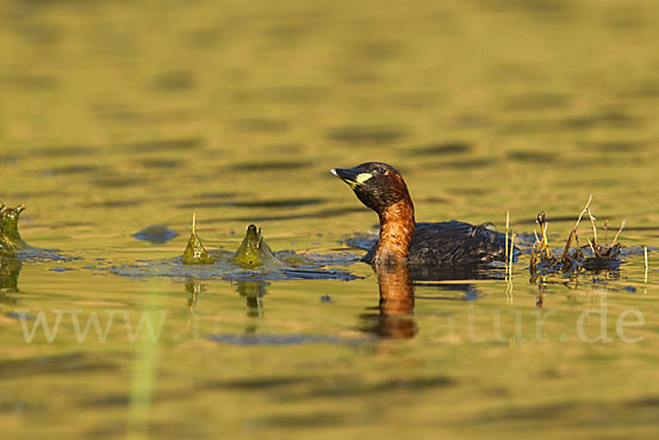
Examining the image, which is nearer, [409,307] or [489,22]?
[409,307]

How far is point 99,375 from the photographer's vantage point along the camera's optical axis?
836 centimetres

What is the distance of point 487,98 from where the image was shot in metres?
25.4

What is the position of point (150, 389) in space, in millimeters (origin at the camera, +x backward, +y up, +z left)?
(-8028, -1065, 1125)

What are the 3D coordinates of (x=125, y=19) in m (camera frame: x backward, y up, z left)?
(-38.54, 6.05, 6.15)

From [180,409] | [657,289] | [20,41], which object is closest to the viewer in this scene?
[180,409]

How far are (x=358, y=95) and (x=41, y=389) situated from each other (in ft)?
61.5

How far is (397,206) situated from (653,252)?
8.93ft

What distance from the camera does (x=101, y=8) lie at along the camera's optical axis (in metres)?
40.5

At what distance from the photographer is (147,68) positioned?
2999 cm

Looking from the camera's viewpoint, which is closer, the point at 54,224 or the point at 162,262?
the point at 162,262

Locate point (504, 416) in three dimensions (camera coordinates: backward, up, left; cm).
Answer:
(-745, -115, -102)

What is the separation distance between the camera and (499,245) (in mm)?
13516

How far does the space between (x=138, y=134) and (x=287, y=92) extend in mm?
5488

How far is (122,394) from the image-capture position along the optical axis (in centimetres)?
793

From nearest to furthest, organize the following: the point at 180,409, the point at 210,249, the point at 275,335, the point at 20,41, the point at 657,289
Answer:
the point at 180,409
the point at 275,335
the point at 657,289
the point at 210,249
the point at 20,41

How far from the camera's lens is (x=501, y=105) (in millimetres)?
24475

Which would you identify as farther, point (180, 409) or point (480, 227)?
point (480, 227)

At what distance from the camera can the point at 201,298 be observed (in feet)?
36.0

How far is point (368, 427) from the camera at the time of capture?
7.27 metres

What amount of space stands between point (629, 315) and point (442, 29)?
26.6 meters

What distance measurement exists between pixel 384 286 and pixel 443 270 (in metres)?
1.19

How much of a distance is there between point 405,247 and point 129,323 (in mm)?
4156
